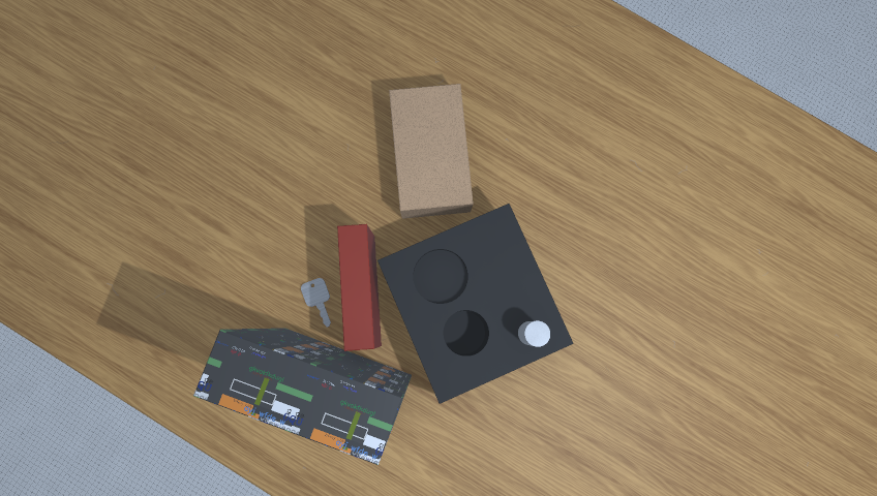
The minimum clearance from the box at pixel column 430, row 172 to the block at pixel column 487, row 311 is 1.6 cm.
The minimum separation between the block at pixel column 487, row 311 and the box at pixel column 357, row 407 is 1.6 cm.
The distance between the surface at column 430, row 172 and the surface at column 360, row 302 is 14.5 cm.
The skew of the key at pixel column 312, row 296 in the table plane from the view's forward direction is 26 degrees.
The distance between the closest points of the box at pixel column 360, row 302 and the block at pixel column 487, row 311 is 0.7 cm.
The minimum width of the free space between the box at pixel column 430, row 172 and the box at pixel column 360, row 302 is 3.3 cm.
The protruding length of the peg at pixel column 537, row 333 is 4.4 cm.
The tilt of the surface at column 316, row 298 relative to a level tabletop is 1 degree.
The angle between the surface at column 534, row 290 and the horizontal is 0 degrees.
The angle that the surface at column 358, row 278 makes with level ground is 0 degrees.
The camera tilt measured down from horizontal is 83 degrees.
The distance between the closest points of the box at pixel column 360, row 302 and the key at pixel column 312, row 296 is 2.3 cm.
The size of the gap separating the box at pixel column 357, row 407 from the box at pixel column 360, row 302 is 0.5 cm.
